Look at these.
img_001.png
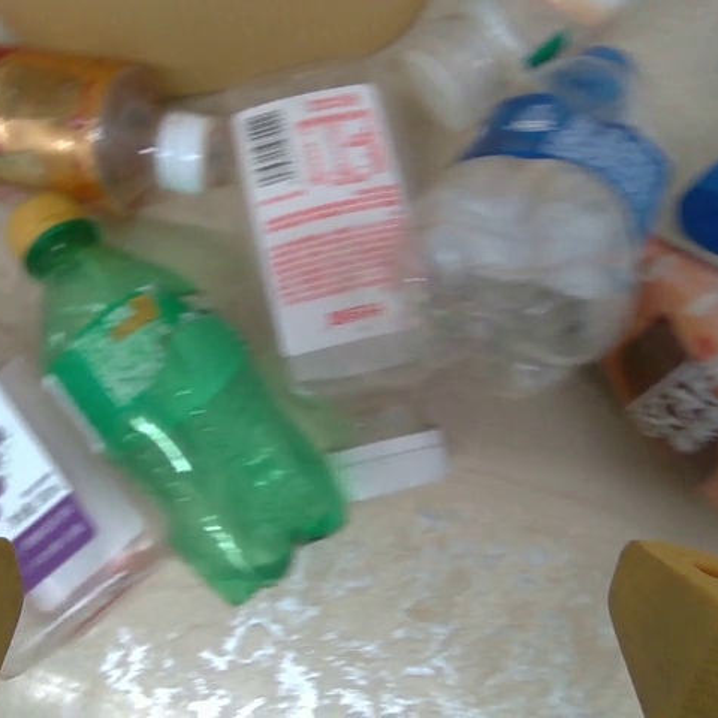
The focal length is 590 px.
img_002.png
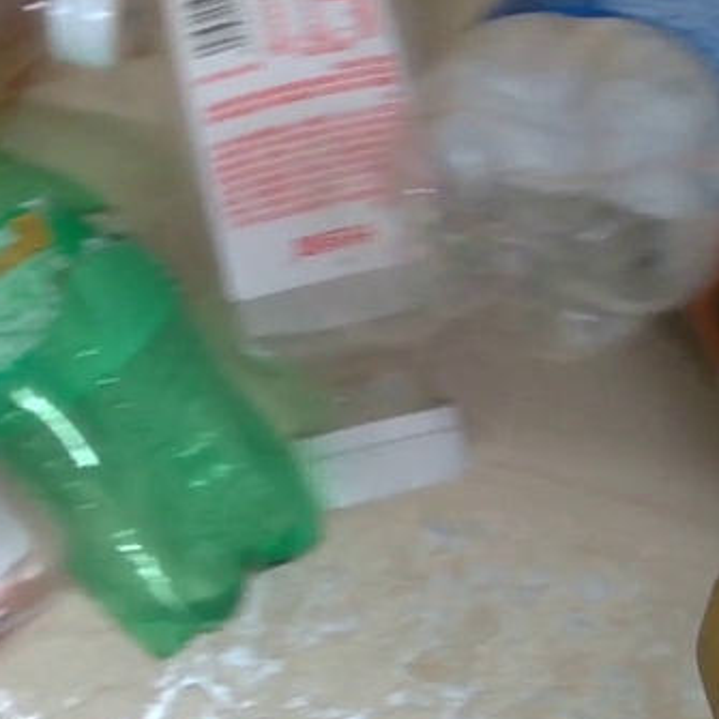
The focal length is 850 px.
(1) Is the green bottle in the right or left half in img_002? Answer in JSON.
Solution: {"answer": "left"}
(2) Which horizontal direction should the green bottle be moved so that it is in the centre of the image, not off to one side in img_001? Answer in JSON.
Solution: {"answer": "right"}
